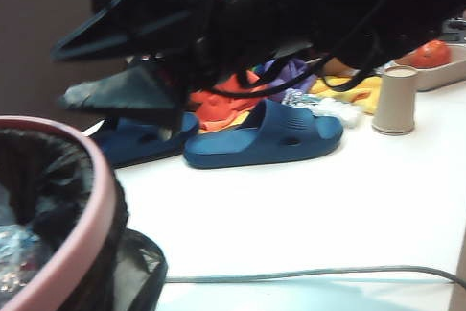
Q: If the camera were centred on the dark blue slipper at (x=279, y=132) and should pan to centre the paper cup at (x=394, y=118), which pan direction would be an error, left or right?
A: Left
Q: Would the left-right distance between the dark blue slipper and the paper cup start shrinking if the dark blue slipper rolled toward the right of the picture?
A: Yes
